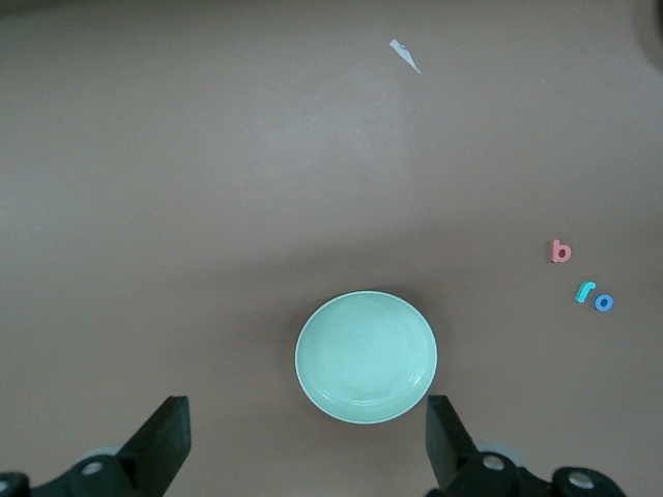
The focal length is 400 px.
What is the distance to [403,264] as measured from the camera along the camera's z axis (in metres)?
0.56

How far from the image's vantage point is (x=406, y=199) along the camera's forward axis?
547mm

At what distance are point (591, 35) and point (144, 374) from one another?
767mm

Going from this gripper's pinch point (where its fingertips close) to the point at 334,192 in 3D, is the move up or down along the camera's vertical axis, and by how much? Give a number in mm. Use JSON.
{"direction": "up", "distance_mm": 145}

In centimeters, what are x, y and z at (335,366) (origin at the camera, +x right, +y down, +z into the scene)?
(0.1, 16.3, 57.8)

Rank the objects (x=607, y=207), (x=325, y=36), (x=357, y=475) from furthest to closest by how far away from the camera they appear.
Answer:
(x=357, y=475)
(x=607, y=207)
(x=325, y=36)

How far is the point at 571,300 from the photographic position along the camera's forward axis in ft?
1.88

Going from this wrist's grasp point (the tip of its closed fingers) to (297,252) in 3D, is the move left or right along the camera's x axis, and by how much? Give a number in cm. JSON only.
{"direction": "left", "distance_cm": 4.1}

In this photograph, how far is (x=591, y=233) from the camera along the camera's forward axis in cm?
55.7

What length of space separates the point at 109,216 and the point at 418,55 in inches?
18.31

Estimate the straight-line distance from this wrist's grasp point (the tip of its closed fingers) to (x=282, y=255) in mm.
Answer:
403

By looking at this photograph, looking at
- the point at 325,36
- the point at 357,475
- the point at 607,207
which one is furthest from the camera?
the point at 357,475

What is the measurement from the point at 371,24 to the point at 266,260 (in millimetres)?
337

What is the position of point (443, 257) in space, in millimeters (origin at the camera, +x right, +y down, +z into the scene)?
(153, 6, 561)

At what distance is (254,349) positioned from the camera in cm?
58.1

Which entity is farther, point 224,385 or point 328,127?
point 224,385

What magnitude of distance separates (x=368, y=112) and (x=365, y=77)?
4.4 cm

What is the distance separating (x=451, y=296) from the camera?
57.1 cm

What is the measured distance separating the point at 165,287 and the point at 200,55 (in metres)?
0.31

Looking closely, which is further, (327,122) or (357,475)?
(357,475)

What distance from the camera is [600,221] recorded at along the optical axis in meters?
0.55

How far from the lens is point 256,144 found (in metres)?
0.53

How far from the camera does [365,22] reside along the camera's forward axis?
1.665 ft

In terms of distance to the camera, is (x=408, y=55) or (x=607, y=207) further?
(x=607, y=207)

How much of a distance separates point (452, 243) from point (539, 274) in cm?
13.4

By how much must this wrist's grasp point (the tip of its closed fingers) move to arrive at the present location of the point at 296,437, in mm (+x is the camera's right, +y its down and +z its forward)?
(-47, 217, 441)

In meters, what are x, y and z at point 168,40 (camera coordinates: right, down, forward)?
(-0.212, -0.271, 0.508)
